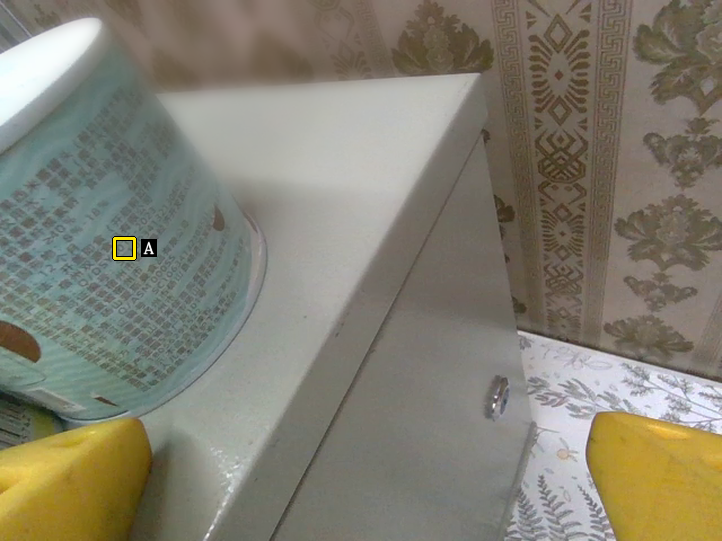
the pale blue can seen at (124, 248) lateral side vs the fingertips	left
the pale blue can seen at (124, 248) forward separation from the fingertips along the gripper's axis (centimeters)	0.9
